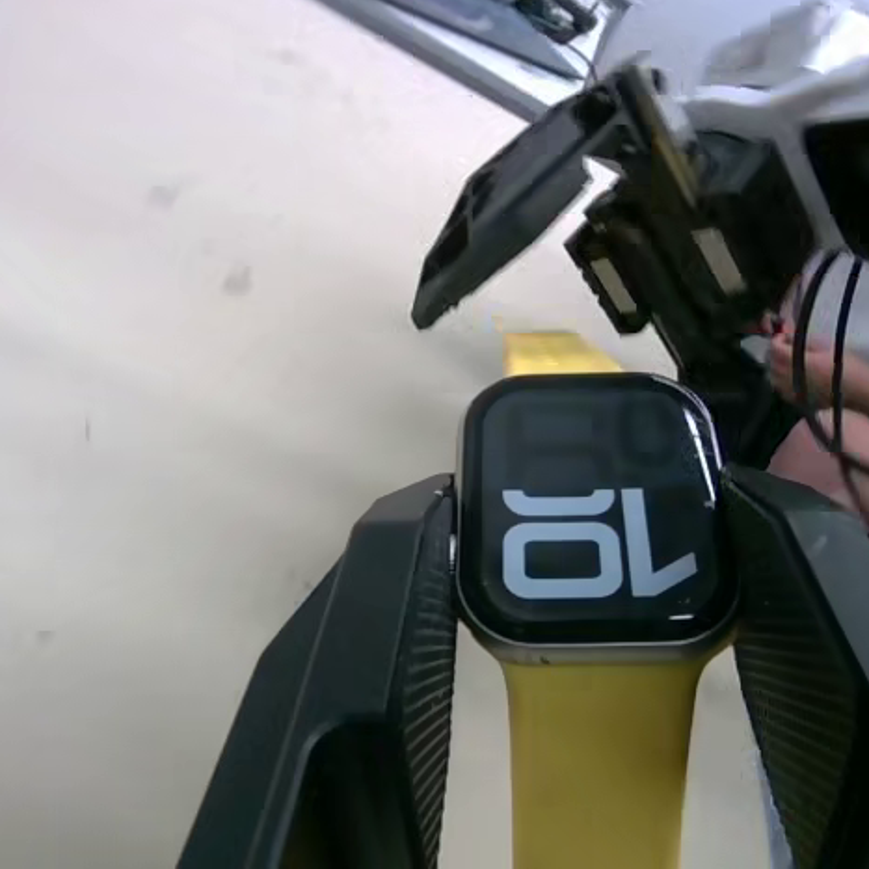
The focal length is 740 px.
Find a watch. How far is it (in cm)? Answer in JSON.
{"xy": [596, 581], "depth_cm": 8.8}
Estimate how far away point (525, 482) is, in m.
0.10
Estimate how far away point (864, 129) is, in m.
0.17
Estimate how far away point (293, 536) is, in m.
0.20
